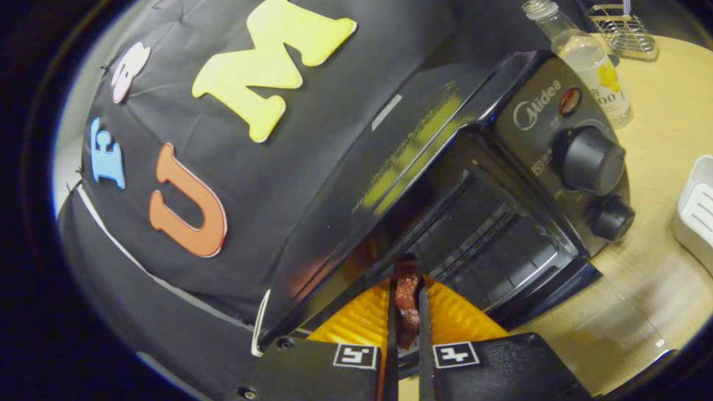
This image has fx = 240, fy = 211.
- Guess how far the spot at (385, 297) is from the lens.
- Roughly 109 mm.
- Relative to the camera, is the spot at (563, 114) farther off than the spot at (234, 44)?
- No.
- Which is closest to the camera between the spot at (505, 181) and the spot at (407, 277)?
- The spot at (505, 181).
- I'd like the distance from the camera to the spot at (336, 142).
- Roughly 484 mm.
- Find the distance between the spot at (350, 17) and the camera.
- Roughly 359 mm.
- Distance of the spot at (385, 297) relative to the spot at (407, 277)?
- Roughly 19 mm.
